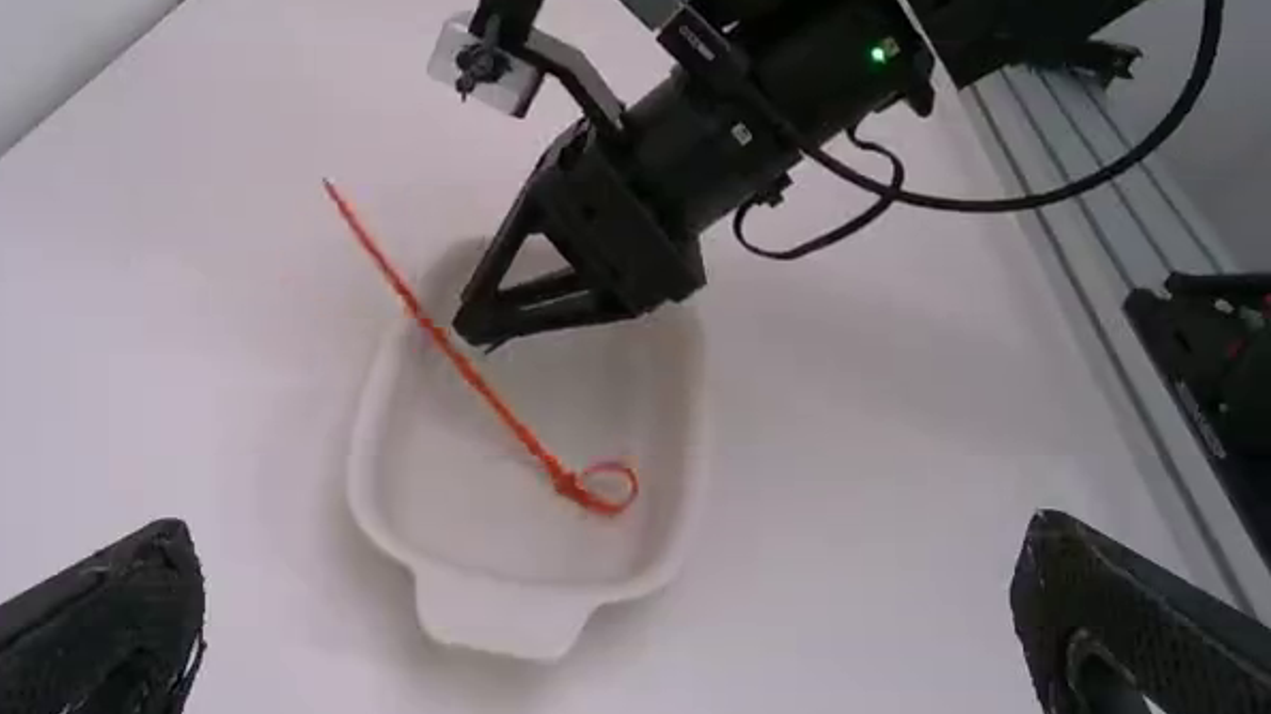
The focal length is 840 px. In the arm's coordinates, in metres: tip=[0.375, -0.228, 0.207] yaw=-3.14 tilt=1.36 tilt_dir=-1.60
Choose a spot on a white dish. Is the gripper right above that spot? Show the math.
White dish: at (528, 614)
Spot straight below the gripper: below the picture
Gap right in the picture ≈ -0.004 m
Gap up in the picture ≈ 0.097 m
Picture right, in the arm's axes = (cos(yaw), sin(yaw)) = (cos(-3.14), sin(-3.14)) = (-1.000, -0.002)
Picture up, in the arm's axes = (-sin(yaw), cos(yaw)) = (0.002, -1.000)
Move = gap right × picture right + gap up × picture up = -0.004 × (-1.000, -0.002) + 0.097 × (0.002, -1.000) = (0.004, -0.097) m
New position = tip + move = (0.375, -0.228) + (0.004, -0.097) = (0.379, -0.325) m
Distance to move = √(0.004² + (-0.097)²) = 0.097 m
Lined up (within 0.02 m)? 0.097 ≥ 0.02, so no
